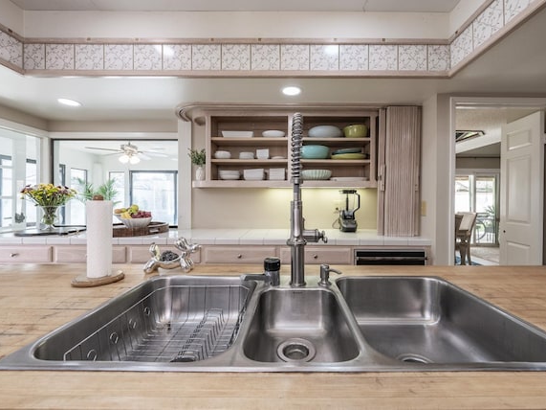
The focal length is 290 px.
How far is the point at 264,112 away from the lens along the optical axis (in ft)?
8.90

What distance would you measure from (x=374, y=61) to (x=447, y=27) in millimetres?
556

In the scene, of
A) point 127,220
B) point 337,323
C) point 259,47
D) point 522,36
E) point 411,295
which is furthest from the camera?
point 127,220

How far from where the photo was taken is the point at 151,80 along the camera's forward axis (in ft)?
7.01

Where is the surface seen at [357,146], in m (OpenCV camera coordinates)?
(0.87, -0.60, 2.91)

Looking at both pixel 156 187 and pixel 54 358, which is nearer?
pixel 54 358

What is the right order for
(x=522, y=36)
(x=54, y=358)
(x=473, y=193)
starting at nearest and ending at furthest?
(x=54, y=358)
(x=522, y=36)
(x=473, y=193)

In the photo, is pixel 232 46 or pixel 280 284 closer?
pixel 280 284

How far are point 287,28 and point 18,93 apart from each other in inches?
91.8

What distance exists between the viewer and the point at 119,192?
26.0 feet

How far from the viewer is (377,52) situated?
1.97 meters

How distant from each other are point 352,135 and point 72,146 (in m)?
5.98

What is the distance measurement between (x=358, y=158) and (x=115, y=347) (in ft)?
7.87

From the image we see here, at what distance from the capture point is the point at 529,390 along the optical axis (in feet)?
1.50

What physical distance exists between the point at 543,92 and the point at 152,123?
12.4ft

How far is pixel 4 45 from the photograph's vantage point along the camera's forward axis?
1950mm

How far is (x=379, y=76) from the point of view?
6.47ft

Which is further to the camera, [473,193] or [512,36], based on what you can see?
[473,193]

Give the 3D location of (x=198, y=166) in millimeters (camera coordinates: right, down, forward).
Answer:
(-744, -390, 2920)

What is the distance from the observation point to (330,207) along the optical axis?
120 inches

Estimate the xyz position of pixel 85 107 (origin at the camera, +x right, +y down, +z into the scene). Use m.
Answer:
(-1.84, -0.96, 2.92)

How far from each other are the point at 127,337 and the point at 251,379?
602 millimetres

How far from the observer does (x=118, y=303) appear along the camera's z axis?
35.9 inches
